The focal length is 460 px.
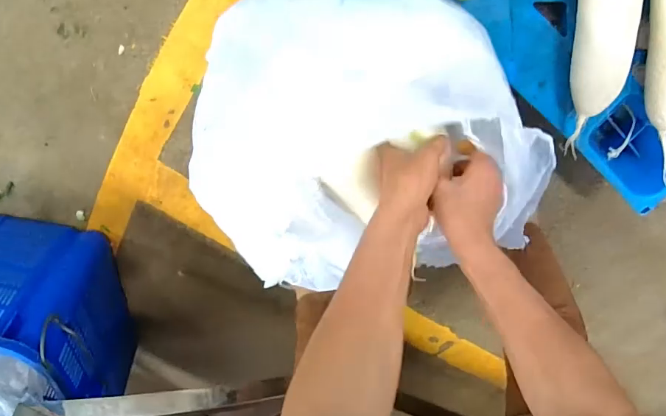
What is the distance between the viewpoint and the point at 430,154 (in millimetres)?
429

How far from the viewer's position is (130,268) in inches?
36.54

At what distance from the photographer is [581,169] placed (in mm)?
728

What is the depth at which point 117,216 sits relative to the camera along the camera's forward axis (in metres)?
0.852

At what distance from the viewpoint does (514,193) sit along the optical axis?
0.450 m

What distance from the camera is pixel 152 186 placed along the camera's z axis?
80.4 cm

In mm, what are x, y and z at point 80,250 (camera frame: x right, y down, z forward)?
(-503, 73, 796)

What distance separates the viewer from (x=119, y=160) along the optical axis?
773mm

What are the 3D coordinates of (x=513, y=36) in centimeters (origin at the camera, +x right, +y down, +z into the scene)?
(20.9, -20.9, 48.4)

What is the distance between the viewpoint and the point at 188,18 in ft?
2.035

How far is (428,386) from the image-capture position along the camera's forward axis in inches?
44.48

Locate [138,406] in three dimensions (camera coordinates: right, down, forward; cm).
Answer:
(-30.6, 29.7, 60.5)
